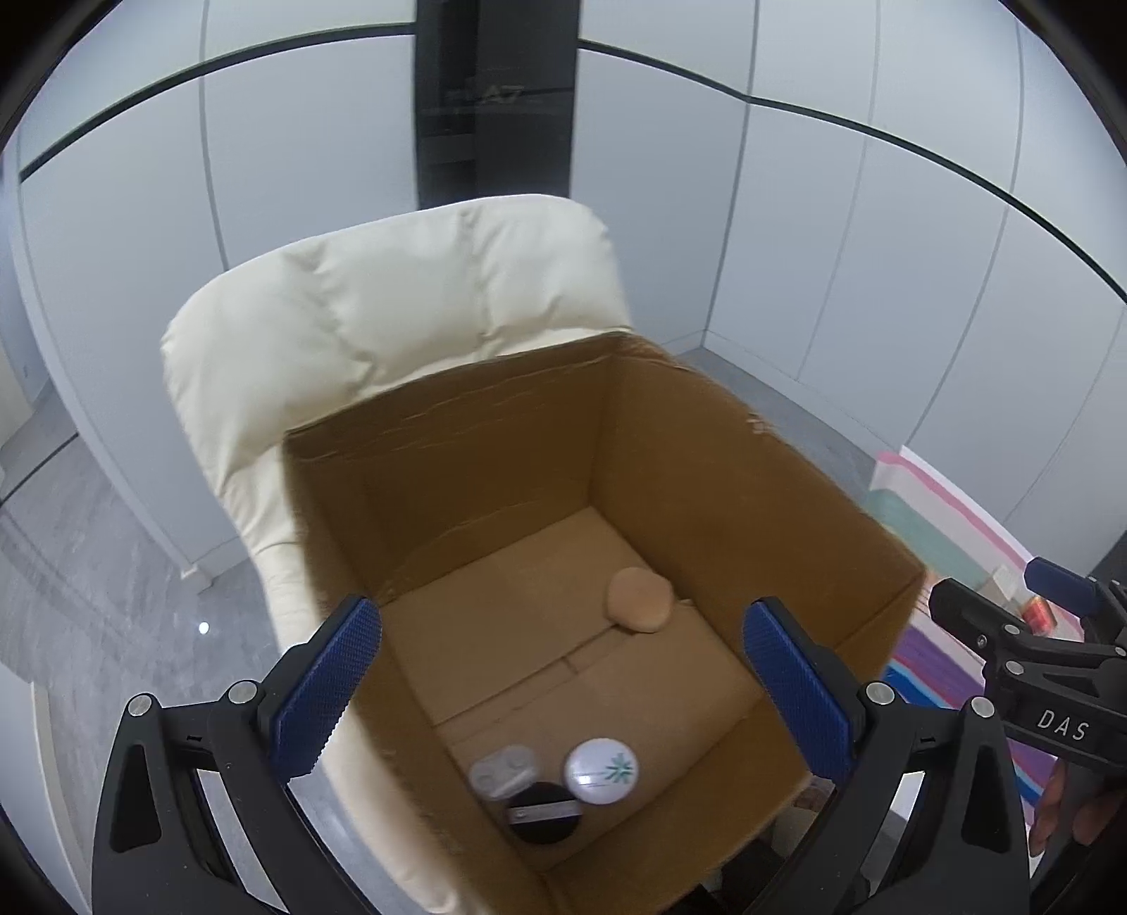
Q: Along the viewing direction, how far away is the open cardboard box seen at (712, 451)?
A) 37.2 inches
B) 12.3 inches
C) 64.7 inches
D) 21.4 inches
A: B)
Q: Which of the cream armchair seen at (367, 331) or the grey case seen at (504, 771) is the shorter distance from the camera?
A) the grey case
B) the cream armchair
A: A)
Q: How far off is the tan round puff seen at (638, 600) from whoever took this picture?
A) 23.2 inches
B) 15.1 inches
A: B)
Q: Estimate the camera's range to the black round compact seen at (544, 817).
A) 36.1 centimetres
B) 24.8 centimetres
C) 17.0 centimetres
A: B)
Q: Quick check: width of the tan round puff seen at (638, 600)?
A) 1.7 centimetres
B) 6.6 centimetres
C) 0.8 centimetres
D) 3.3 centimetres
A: B)
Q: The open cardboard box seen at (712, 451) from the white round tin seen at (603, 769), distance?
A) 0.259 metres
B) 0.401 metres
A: A)
